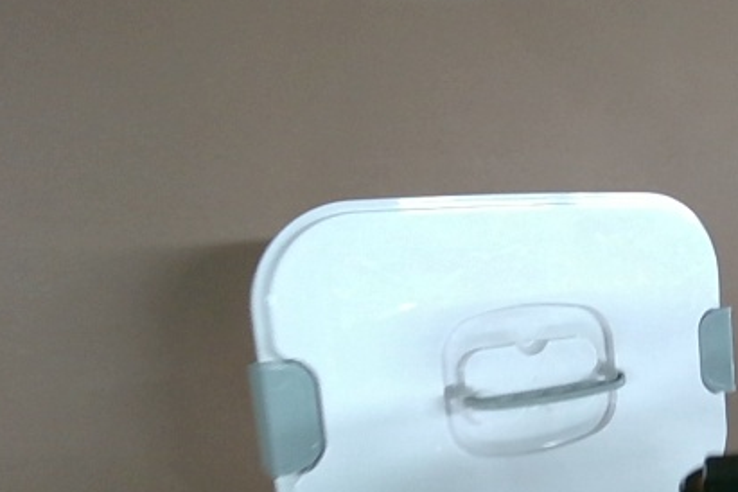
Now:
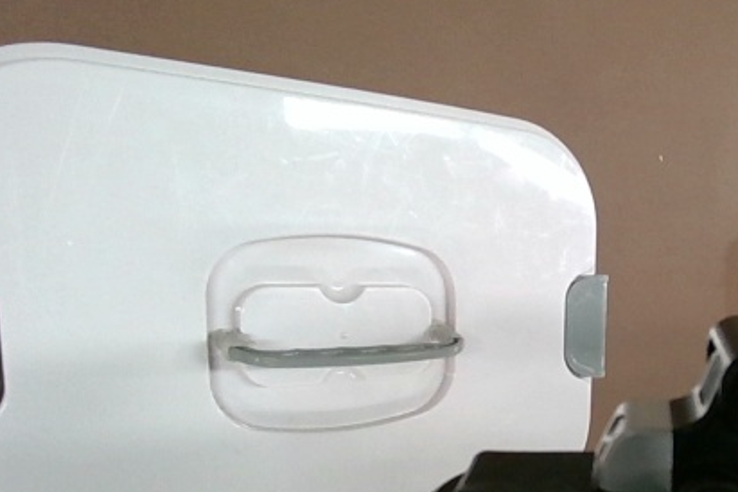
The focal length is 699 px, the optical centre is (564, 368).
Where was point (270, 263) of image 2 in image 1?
[481, 332]
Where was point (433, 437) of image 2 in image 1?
[606, 452]
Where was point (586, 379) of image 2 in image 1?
[720, 394]
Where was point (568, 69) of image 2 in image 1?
[674, 127]
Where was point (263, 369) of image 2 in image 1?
[483, 411]
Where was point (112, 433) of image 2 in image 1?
[389, 468]
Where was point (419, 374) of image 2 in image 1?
[590, 403]
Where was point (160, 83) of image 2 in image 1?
[403, 215]
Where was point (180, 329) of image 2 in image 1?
[426, 388]
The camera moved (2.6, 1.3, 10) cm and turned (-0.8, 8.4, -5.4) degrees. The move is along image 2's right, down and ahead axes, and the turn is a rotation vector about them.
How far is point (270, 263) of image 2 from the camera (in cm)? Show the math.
Match in image 1: (481, 332)
Lens distortion: small
Without the rotation = (481, 332) rotated by (0.8, -8.4, 5.4) degrees = (379, 308)
Disparity in x = 379 - 270 = 109 px
Pixels from centre = 379 - 564 = -185 px
Depth = (focal length * move right - pixels from centre * move ahead) / disparity = (699 * 2.6 - (-185) * 10) / 109 = (1817.4 - (-1850)) / 109 = 3667.4 / 109 = 33.6 cm
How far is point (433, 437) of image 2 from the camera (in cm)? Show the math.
Match in image 1: (606, 452)
Lens distortion: small
Without the rotation = (606, 452) rotated by (0.8, -8.4, 5.4) degrees = (496, 441)
Disparity in x = 496 - 433 = 63 px
Pixels from centre = 496 - 564 = -68 px
Depth = (focal length * move right - pixels from centre * move ahead) / disparity = (699 * 2.6 - (-68) * 10) / 63 = (1817.4 - (-680)) / 63 = 2497.4 / 63 = 39.6 cm
